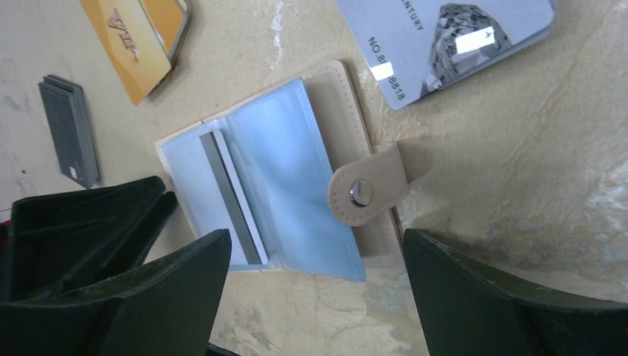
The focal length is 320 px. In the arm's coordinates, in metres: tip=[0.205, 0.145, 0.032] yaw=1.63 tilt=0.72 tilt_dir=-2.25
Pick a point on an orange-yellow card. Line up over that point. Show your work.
Orange-yellow card: pixel (121, 24)
Going straight down, the gripper lands at: (328, 229)
Error right in the picture ~ -0.147 m
Error up in the picture ~ 0.100 m
Picture right, in the arm's axes = (cos(yaw), sin(yaw)) = (cos(1.63), sin(1.63)) = (-0.059, 0.998)
Picture up, in the arm's axes = (-sin(yaw), cos(yaw)) = (-0.998, -0.059)
Move = error right * picture right + error up * picture up = -0.147 * (-0.059, 0.998) + 0.100 * (-0.998, -0.059) = (-0.091, -0.153) m
New position = tip + move = (0.205, 0.145) + (-0.091, -0.153) = (0.114, -0.008) m
Distance to move = sqrt((-0.091)**2 + (-0.153)**2) = 0.178 m
Lined up before moving (within 0.02 m)? 0.178 >= 0.02, so no
